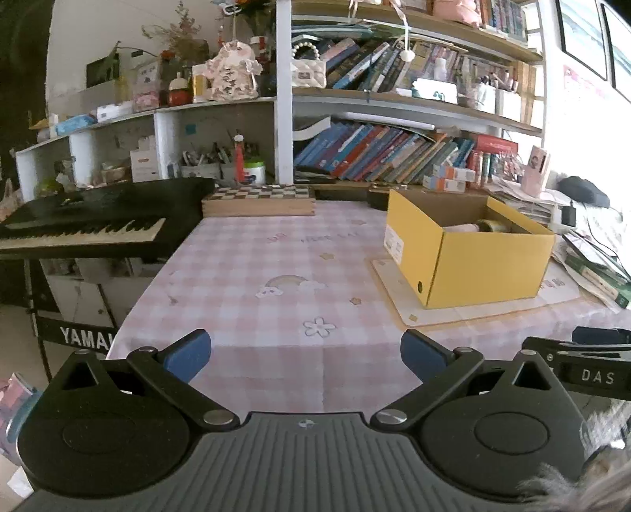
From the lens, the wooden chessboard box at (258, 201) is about 71 cm away.
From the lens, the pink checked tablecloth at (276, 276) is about 47 cm away.
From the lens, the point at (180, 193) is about 75 cm away.
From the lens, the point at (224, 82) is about 68 cm away.
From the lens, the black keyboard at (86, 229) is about 64 cm away.
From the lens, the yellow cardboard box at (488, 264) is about 36 cm away.
